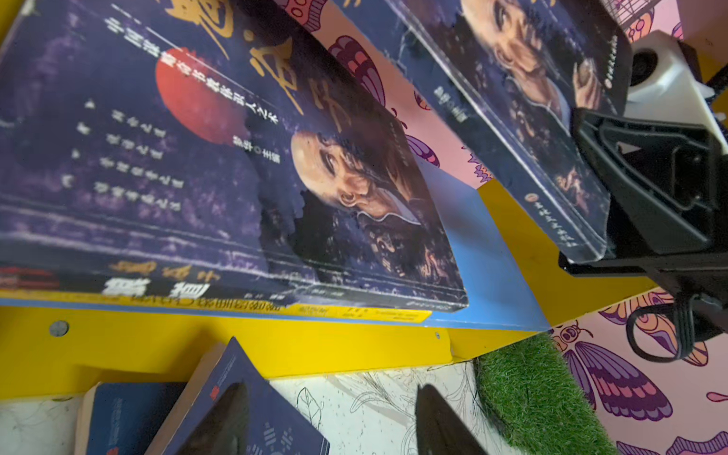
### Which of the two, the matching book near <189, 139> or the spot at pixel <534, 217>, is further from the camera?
spot at pixel <534, 217>

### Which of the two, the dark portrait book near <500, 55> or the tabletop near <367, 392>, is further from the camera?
tabletop

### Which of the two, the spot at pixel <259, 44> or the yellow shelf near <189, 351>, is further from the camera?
yellow shelf near <189, 351>

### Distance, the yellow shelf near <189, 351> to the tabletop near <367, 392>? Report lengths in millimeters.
192

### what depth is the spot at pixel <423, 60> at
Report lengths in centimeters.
11.3

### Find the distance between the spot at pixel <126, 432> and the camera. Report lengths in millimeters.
174

